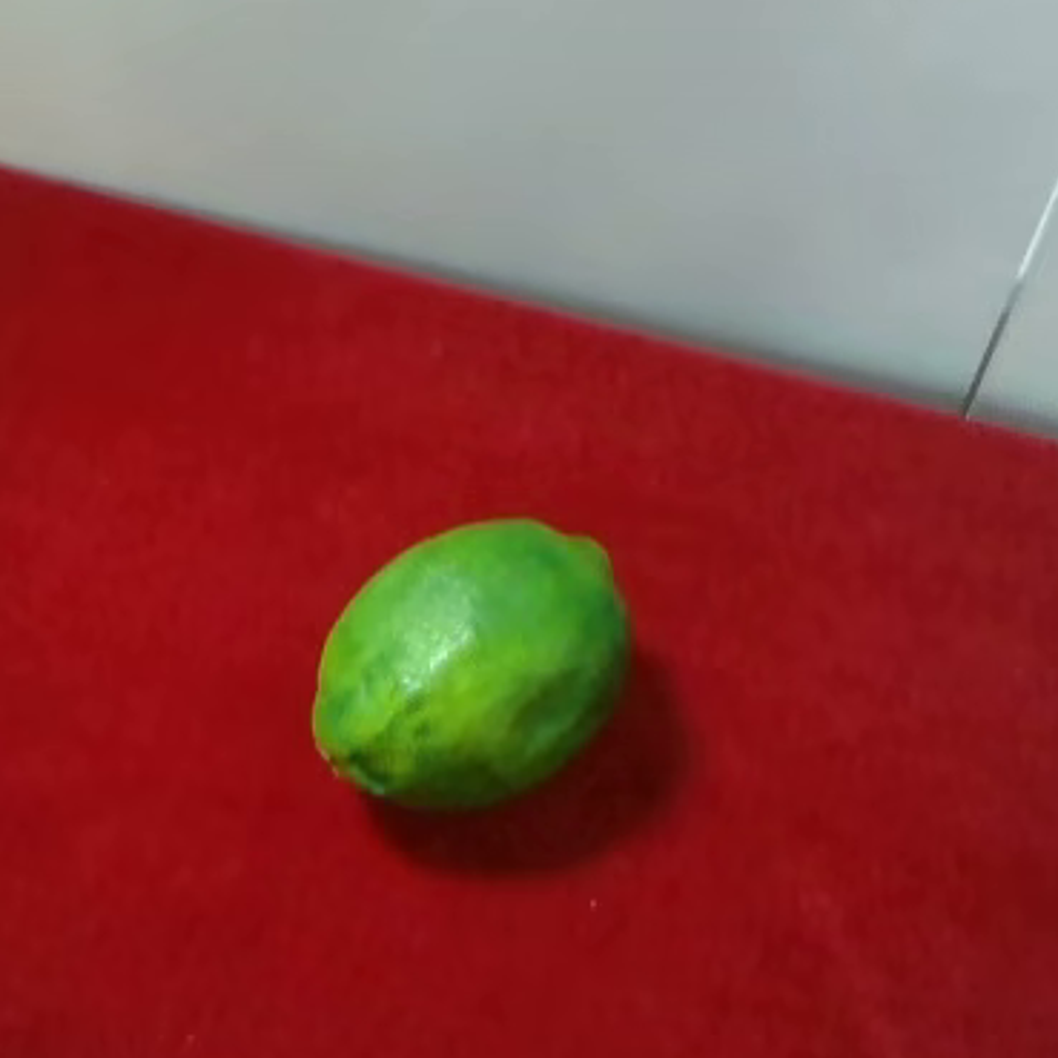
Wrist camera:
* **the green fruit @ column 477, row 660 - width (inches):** 2.8
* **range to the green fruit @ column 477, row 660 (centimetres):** 41.4
